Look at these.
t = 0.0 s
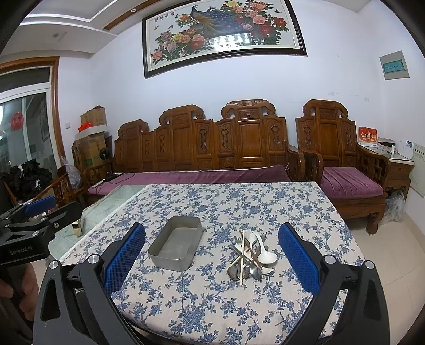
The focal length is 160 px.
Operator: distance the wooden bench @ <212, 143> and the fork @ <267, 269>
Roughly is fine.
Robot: 1.4 m
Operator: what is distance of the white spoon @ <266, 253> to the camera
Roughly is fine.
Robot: 0.4 m
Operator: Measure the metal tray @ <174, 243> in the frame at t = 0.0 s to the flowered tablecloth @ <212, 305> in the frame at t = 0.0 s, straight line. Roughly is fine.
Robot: 0.3 m
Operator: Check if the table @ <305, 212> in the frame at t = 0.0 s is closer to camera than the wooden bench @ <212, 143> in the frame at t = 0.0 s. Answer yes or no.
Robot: yes
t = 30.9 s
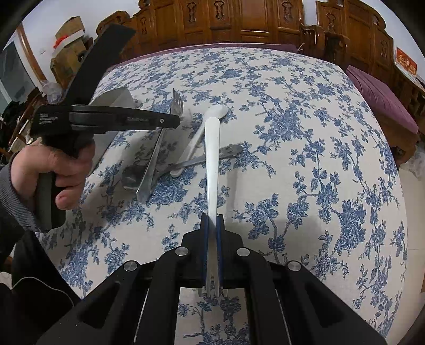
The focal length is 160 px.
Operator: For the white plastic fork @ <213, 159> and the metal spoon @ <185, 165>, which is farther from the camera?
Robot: the metal spoon
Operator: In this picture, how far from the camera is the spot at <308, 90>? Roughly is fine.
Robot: 0.3 m
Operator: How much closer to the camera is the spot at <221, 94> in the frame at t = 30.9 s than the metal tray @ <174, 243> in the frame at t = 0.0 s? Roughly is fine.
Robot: 0.2 m
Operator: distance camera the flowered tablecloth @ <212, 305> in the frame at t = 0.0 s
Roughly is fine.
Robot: 0.3 m
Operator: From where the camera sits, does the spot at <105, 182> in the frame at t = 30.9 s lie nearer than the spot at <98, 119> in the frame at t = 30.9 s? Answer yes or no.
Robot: no
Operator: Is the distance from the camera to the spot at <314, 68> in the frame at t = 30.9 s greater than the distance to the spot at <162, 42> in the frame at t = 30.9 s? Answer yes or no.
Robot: no
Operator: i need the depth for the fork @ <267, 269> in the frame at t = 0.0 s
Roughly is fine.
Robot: 0.4 m
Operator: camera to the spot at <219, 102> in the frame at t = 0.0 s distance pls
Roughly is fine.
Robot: 1.5 m
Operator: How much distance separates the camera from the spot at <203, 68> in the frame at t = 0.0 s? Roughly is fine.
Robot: 1.5 m
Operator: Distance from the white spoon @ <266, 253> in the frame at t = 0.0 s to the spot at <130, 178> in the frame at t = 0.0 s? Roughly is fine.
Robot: 1.7 m
